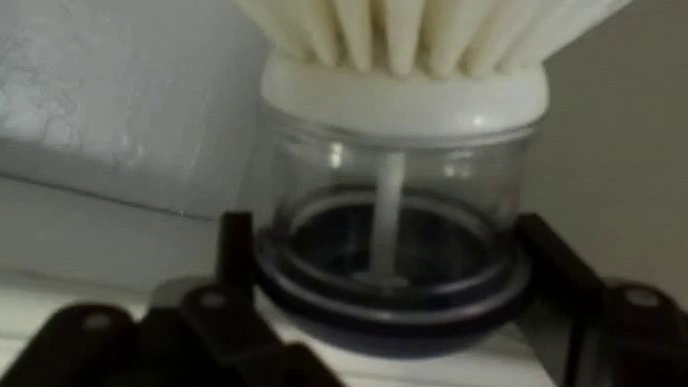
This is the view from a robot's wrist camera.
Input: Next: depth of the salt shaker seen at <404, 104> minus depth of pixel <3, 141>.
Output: -11.9 in
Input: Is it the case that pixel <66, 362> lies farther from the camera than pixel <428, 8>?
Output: no
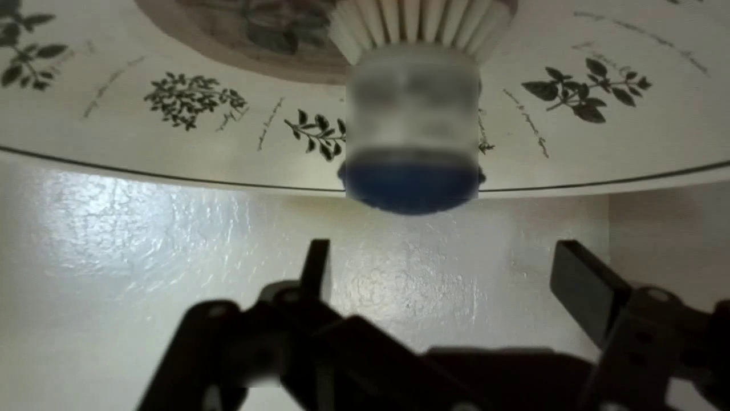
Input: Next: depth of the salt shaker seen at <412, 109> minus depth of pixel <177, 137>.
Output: -5.2 in
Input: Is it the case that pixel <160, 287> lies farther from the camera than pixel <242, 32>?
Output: yes
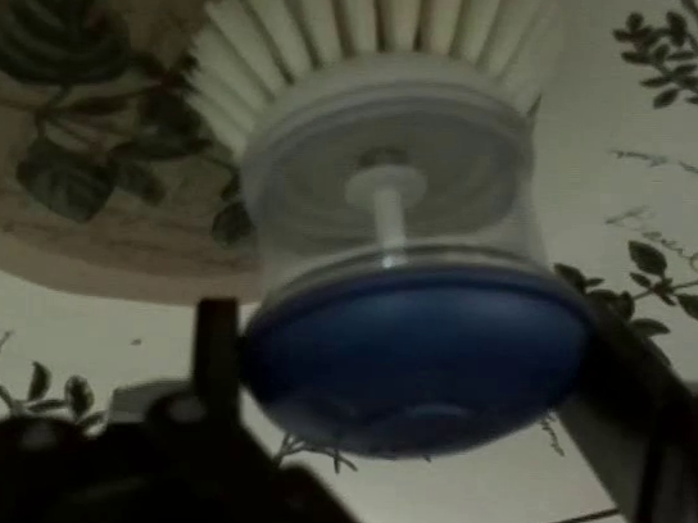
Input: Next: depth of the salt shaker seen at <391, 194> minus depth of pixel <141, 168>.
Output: -2.3 in
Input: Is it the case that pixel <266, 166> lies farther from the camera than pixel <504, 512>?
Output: no
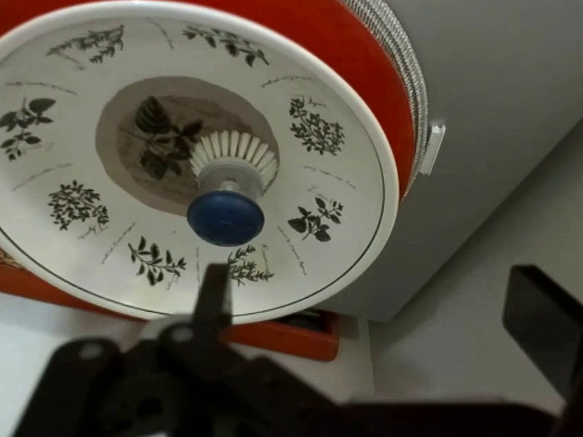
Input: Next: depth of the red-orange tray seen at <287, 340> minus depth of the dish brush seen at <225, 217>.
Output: 9.1 in
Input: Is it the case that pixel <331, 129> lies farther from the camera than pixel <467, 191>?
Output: no
